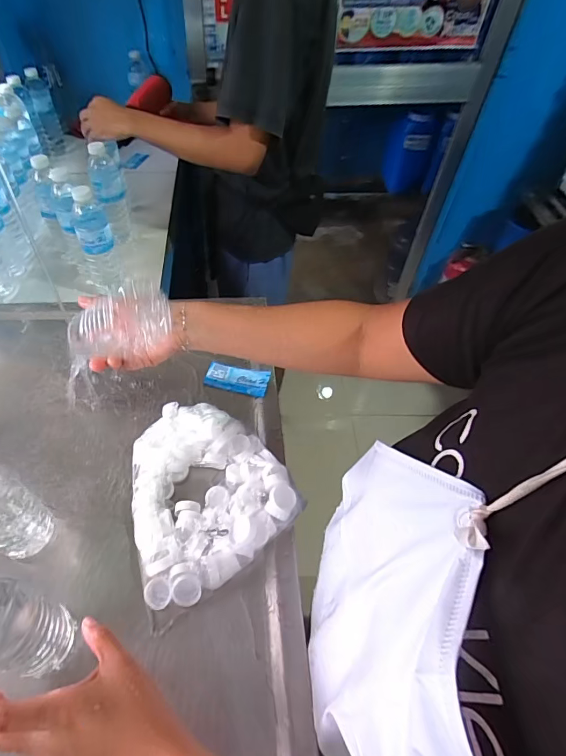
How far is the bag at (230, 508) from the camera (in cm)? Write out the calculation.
Edge pixels: (194, 404), (194, 605)
Actual size ≈ 25.3 cm
Apparent size = 605 - 404 = 201 px
Focal length ≈ 410 px
Distance from the camera = focal length · actual size / apparent size = 410 · 25.3 / 201 = 51.6 cm
